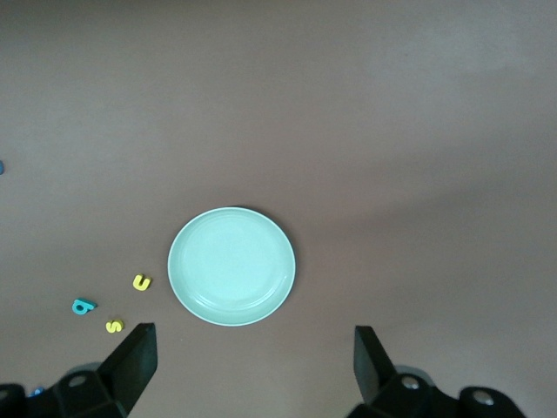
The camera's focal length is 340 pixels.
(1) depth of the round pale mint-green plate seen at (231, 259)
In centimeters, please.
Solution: 54.6
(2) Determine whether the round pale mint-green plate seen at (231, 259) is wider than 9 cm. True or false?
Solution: True.
